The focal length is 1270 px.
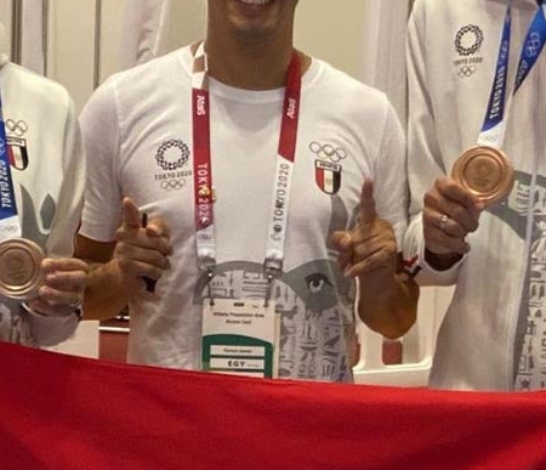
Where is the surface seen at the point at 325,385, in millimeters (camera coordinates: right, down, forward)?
(93, 265, 2252)

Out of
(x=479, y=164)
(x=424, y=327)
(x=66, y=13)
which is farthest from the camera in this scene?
(x=66, y=13)

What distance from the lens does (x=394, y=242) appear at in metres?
2.32

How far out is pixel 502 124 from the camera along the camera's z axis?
2.26 m

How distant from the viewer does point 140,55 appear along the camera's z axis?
5262 millimetres

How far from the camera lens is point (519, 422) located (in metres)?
2.22

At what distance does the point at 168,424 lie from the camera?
2.25 m

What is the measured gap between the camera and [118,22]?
18.3 ft

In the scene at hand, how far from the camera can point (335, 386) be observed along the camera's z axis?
7.38 feet

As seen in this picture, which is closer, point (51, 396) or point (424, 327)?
point (51, 396)

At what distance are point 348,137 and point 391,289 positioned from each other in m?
0.30

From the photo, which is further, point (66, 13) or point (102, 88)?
point (66, 13)

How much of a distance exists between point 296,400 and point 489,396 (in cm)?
33

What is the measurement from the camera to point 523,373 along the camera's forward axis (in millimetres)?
2324

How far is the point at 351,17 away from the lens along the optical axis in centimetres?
523

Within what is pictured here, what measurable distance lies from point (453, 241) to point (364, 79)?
2.69 meters

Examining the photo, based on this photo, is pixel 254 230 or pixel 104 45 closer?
pixel 254 230

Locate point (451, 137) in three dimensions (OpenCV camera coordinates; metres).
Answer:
(0.34, -0.18, 2.41)

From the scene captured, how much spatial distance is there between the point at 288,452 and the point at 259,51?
731 mm

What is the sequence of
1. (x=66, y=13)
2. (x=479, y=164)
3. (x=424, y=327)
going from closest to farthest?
(x=479, y=164)
(x=424, y=327)
(x=66, y=13)

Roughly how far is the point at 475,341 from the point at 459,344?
0.04m

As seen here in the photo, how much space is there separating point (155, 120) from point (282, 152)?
0.25 m

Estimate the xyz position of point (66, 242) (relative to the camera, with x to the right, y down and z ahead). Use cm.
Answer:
(-39, 1, 235)
